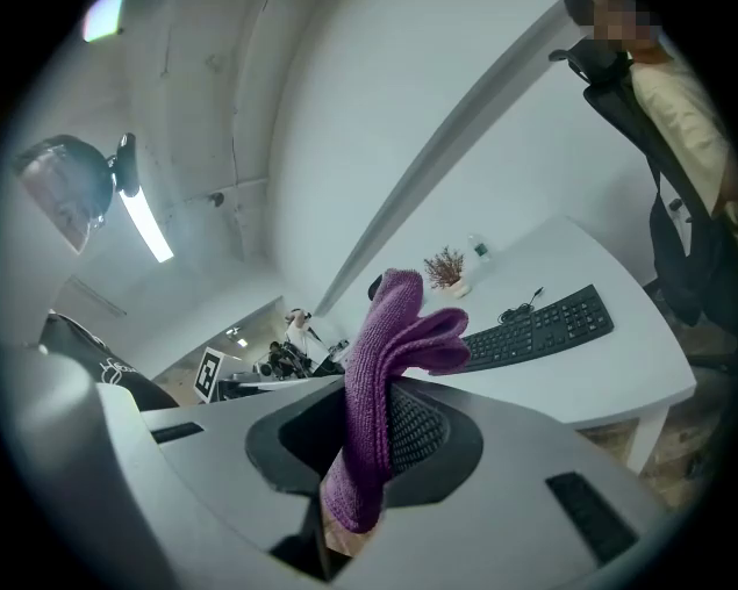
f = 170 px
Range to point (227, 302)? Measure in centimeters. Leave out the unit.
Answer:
271.8
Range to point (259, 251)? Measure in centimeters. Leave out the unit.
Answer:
322.7
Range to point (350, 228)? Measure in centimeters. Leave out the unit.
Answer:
148.3
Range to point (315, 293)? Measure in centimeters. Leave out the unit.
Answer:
261.5
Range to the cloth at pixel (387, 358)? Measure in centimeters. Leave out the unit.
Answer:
9.2
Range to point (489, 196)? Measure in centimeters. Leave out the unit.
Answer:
82.1
